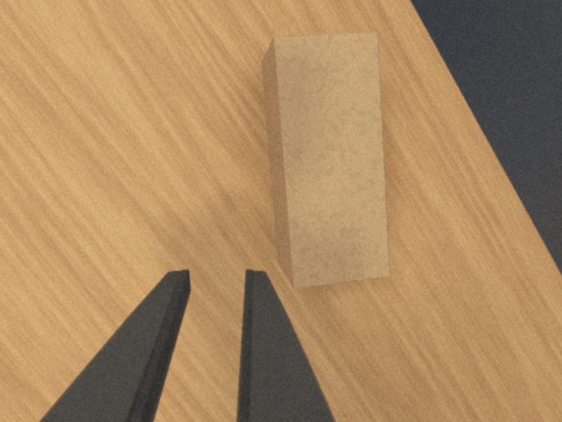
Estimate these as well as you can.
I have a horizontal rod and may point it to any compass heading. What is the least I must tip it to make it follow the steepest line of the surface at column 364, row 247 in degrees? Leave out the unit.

0

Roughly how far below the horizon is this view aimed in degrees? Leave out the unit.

76

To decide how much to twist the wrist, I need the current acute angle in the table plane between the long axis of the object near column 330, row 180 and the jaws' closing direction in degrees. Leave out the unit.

85

